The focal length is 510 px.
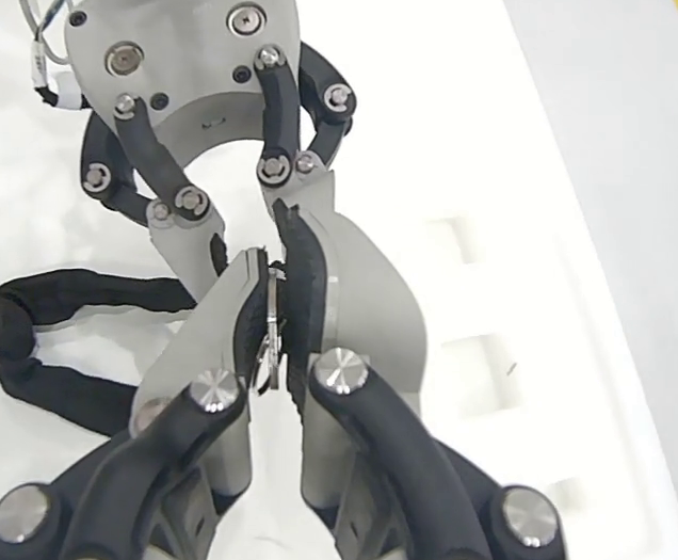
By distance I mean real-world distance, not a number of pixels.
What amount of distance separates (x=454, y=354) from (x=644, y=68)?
1.64 metres

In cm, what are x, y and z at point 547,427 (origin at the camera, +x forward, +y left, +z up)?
(33.4, -13.0, -9.4)

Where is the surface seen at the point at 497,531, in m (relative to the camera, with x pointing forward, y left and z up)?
(0.078, -0.023, -0.037)

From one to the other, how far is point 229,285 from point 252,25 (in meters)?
0.10

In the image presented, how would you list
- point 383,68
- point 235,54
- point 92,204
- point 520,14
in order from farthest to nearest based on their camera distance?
1. point 520,14
2. point 383,68
3. point 92,204
4. point 235,54

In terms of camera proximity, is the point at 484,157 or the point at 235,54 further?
the point at 484,157

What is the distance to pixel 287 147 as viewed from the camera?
0.506 feet

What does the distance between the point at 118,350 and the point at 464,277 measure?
0.23 m

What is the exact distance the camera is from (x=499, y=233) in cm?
37.1

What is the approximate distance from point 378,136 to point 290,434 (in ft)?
0.73

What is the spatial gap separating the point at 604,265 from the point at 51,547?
4.537 feet

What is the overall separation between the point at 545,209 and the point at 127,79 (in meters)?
0.32

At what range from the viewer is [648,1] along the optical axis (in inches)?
65.71

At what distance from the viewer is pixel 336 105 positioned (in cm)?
17.8

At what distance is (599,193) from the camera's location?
1338mm

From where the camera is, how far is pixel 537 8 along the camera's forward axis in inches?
58.19

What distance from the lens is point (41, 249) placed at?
0.30 meters

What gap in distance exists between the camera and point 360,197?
13.63 inches

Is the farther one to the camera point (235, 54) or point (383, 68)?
point (383, 68)

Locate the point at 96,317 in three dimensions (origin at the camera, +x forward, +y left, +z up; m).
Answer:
(0.302, 0.149, -0.024)

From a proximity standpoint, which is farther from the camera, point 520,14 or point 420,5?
point 520,14

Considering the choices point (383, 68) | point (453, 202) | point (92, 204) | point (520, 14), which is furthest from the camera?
point (520, 14)

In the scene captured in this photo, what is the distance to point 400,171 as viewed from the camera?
0.37 metres
